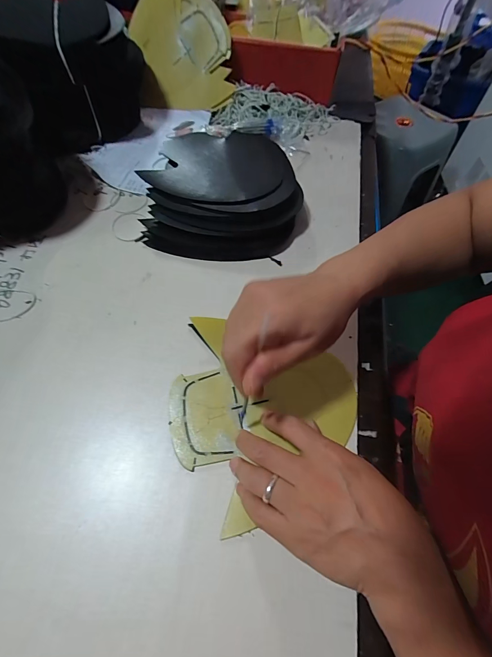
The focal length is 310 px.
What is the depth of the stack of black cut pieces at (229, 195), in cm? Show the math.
Edge pixels: (147, 195), (303, 195)
Actual size ≈ 22.1 cm
Size in the image = 303 - 147 = 156 px
Depth = focal length × actual size / size in the image = 310 × 22.1 / 156 = 43.9 cm
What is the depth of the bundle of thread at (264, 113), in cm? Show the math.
Edge pixels: (224, 104), (330, 126)
Actual size ≈ 18.7 cm
Size in the image = √((330 - 224)² + (126 - 104)²) = 108 px
Depth = focal length × actual size / size in the image = 310 × 18.7 / 108 = 53.7 cm
